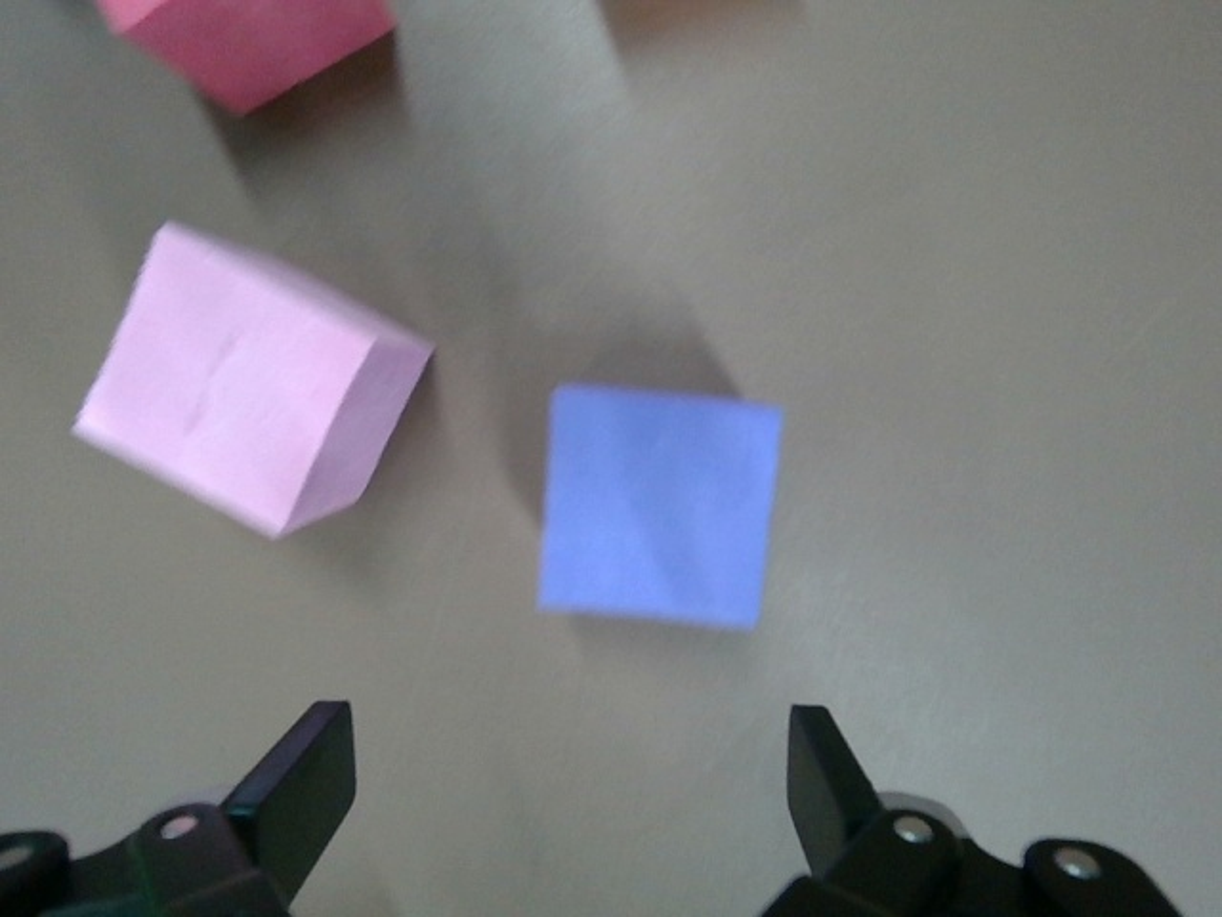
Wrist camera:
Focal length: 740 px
If a laser dot intended for the pale pink block at 252,386 fell on the blue block at 659,476, would the dot be off to the left or right of where it should be? Answer: right
Picture this frame reflected across its vertical center line. On which side of the pale pink block at 252,386, right or left, does the blue block at 659,476 land? Answer: left
